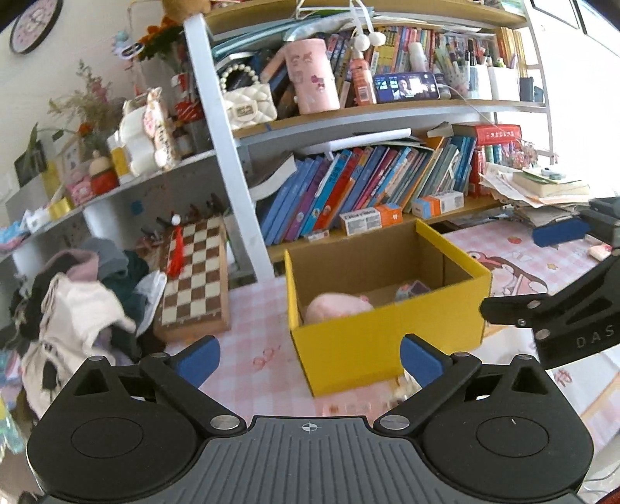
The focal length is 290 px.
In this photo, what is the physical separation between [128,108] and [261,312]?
0.499m

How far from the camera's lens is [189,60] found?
0.452 meters

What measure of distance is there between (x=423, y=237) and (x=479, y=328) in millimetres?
189

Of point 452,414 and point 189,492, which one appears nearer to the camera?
point 189,492

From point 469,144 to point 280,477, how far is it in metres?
0.871

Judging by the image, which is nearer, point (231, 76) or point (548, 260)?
point (548, 260)

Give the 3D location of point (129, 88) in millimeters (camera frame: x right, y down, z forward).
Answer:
(-486, -478, 549)

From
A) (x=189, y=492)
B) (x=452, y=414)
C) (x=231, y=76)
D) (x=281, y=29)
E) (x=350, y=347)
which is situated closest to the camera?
(x=189, y=492)

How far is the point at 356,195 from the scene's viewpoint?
69.1cm

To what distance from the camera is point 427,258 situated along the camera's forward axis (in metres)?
0.461

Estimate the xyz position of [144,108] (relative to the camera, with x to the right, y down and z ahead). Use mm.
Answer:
(-315, -300, 420)

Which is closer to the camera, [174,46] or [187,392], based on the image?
[187,392]

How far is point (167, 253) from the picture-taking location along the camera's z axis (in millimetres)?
590

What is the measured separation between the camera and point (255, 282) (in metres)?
0.682

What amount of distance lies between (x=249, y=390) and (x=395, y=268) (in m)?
0.322

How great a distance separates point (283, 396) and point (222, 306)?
210mm

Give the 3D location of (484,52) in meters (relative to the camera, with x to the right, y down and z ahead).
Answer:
(0.430, -0.534, 0.468)

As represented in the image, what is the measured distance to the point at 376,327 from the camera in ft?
0.962

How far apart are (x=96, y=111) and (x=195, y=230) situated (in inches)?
18.03

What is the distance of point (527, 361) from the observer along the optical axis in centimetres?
7.3

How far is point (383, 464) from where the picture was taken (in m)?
0.046

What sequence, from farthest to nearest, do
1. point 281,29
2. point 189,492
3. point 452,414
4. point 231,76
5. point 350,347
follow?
point 231,76, point 281,29, point 350,347, point 452,414, point 189,492

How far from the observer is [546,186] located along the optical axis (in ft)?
1.626
